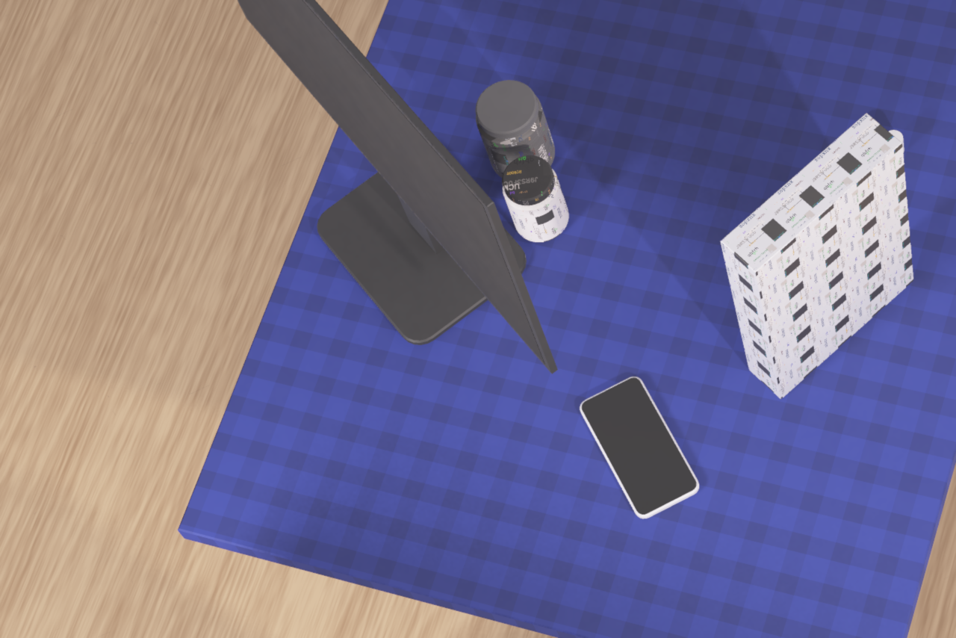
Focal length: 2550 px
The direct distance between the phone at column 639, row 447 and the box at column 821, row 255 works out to 0.32 metres.
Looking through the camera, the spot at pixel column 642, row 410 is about 2.79 metres away.
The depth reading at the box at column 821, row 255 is 2.59 metres.
